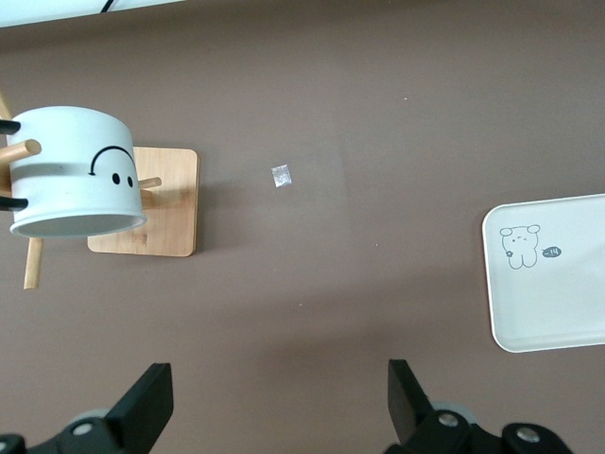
Judging by eye, point (150, 156) is 21.3 inches from the camera.
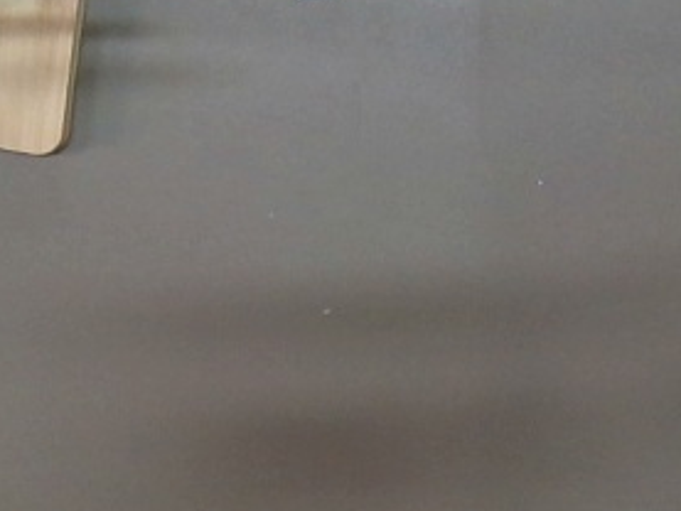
Judging by eye, point (264, 315) is 22.1 inches from the camera.
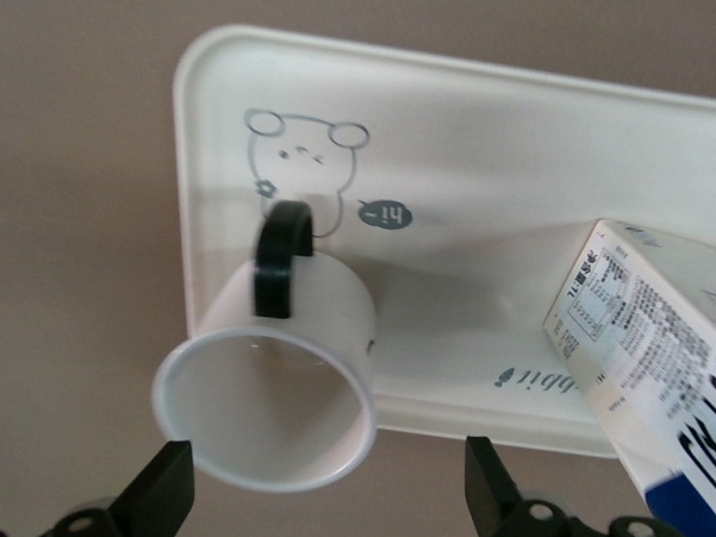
Judging by eye, point (665, 144) is 8.5 inches from the camera.
